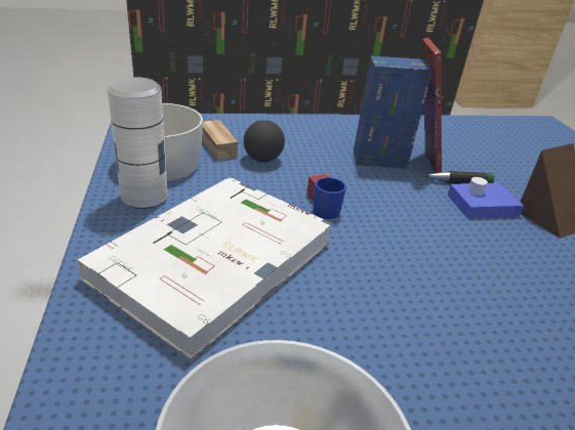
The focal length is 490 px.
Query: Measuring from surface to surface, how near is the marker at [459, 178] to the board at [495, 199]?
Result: 1.4 centimeters
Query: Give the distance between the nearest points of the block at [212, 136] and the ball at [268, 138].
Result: 0.7 centimeters
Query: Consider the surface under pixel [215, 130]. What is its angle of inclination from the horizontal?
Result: 0 degrees
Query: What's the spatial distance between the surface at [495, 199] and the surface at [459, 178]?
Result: 5.9 centimeters
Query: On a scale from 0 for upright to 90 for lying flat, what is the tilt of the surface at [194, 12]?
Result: 0 degrees
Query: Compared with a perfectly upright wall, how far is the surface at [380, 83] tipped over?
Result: 0 degrees
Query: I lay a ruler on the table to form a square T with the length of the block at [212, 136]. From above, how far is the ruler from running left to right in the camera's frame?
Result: 29 degrees
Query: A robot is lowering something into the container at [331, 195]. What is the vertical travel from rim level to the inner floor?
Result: 3.2 centimeters
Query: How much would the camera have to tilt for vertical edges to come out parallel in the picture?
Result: 33 degrees
